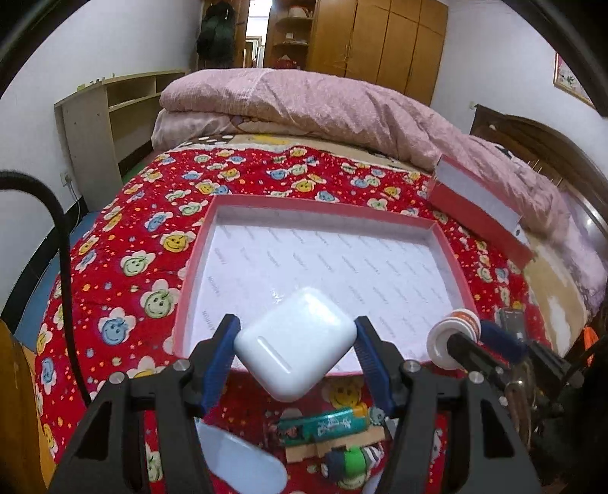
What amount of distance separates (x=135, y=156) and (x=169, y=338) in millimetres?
2007

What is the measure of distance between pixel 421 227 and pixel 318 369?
251mm

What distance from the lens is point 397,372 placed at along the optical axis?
73 millimetres

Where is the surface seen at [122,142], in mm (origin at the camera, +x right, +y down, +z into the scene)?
(-1227, -839, 1167)

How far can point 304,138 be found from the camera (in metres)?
0.62

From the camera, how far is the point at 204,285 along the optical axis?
202mm

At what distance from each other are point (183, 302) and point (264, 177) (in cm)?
26.6

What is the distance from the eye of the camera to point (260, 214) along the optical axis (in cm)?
25.5

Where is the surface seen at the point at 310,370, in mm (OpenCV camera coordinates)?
(7, 49, 95)

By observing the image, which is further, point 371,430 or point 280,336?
point 371,430

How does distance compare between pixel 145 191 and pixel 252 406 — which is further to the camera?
pixel 145 191

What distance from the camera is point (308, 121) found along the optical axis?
1.889 ft

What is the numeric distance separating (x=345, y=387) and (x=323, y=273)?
11.2cm

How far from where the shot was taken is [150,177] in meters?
0.35

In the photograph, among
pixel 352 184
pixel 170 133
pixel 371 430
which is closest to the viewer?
pixel 371 430

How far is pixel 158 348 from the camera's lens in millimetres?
160

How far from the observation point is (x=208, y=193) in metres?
0.32

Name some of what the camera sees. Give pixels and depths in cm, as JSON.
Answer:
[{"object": "white earbud case", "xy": [295, 344], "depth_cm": 10.1}, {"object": "bed", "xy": [125, 236], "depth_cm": 23.2}, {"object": "green tube", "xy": [323, 426], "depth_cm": 13.7}, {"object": "red tray", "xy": [194, 266], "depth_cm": 19.3}]
